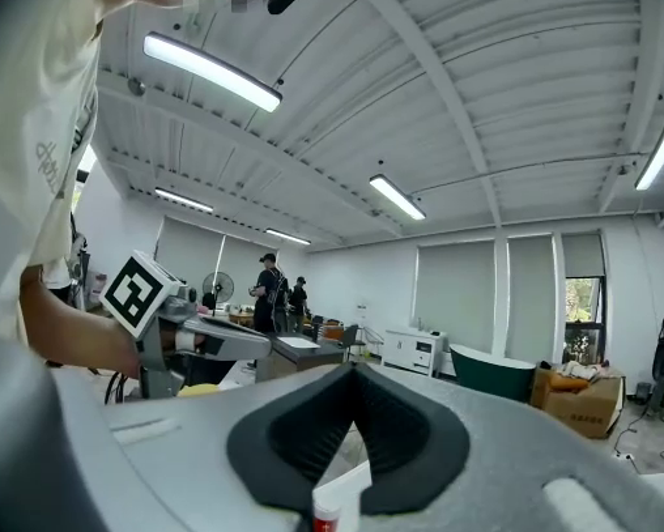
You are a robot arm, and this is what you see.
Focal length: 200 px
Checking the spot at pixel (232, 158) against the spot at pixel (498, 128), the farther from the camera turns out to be the spot at pixel (232, 158).
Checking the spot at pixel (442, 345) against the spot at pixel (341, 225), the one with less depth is the spot at pixel (442, 345).
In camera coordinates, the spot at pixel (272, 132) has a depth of 1.90 m.
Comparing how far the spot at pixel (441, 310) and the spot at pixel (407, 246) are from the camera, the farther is the spot at pixel (407, 246).
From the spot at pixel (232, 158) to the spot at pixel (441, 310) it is 4.07 m.
